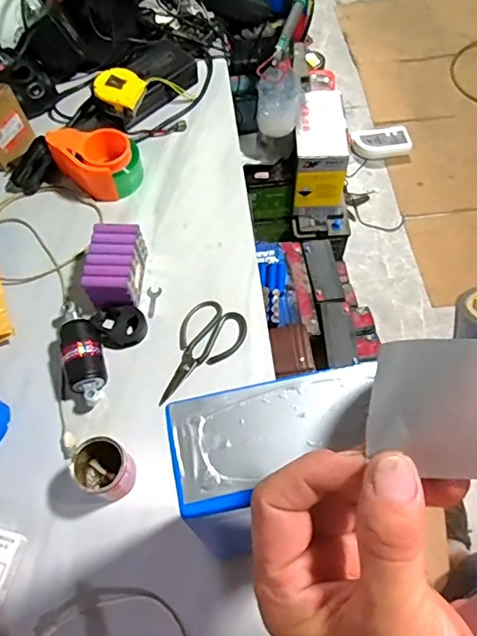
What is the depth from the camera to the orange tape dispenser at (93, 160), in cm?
85.0
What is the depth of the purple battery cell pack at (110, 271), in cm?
75.5
